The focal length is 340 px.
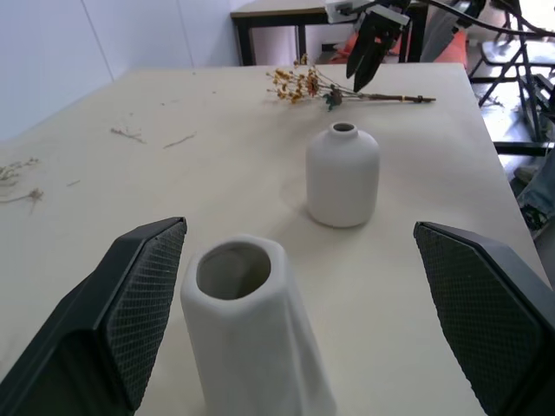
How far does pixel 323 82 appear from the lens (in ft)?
2.077

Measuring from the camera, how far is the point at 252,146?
46.4cm

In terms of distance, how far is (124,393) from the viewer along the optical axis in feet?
0.212

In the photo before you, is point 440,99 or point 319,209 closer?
point 319,209

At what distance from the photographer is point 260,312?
128 mm

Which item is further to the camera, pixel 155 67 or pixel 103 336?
pixel 155 67

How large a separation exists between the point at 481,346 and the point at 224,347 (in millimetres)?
93

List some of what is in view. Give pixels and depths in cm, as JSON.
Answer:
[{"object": "tall vase", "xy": [251, 337], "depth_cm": 13.1}]

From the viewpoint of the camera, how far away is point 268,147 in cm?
45.8

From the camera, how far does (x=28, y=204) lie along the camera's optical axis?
397 millimetres

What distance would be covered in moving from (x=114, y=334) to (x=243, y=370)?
9.1 centimetres

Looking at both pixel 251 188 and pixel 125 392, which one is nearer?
pixel 125 392

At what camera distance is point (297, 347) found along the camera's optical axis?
5.78 inches

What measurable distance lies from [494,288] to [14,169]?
57.8 centimetres

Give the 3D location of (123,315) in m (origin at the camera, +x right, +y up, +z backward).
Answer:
(-0.029, -0.020, -0.064)

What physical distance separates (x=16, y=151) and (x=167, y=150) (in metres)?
0.252

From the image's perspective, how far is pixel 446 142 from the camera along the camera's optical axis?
17.36 inches

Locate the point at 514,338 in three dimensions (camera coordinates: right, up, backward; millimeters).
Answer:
(43, -24, -62)
